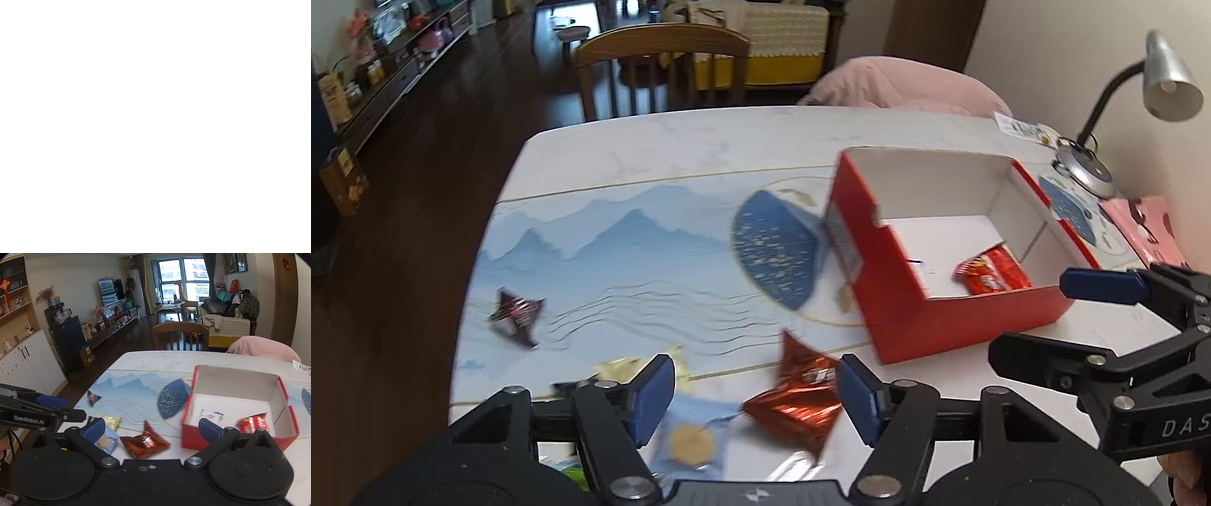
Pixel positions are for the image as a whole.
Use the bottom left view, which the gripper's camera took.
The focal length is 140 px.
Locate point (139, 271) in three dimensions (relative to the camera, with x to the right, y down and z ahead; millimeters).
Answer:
(-419, -3734, 3640)

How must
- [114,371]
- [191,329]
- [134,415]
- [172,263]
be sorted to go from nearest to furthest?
[134,415] → [114,371] → [191,329] → [172,263]

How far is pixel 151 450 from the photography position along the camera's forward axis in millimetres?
305

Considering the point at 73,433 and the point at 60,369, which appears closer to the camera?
the point at 73,433

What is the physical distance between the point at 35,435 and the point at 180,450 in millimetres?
324

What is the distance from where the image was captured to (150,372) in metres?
0.601

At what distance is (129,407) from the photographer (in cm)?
46.9

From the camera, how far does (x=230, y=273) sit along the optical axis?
2296 millimetres

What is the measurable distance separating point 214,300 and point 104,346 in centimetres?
244.3

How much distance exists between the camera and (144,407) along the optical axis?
0.459 metres

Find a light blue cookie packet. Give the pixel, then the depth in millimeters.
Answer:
[108,441], 337 millimeters

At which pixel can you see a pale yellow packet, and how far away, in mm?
(111,421), 383 mm

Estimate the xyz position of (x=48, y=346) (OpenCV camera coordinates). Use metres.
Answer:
(-1.473, -0.562, 1.612)

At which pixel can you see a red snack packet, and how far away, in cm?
(253, 424), 29.5 cm

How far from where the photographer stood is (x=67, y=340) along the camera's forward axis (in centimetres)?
193.4

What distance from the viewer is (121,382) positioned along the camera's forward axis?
1.919ft

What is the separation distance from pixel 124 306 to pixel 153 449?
4518 mm

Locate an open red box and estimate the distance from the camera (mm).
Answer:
(188, 428), 263 mm

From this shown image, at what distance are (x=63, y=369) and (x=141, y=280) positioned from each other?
3822mm

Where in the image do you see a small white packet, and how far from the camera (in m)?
[211, 415], 0.367 m

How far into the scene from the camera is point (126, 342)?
2.926 meters

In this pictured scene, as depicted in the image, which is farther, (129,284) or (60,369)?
(129,284)

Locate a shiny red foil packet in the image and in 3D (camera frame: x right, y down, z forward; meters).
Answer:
(144, 441), at (-0.017, 0.126, 0.309)
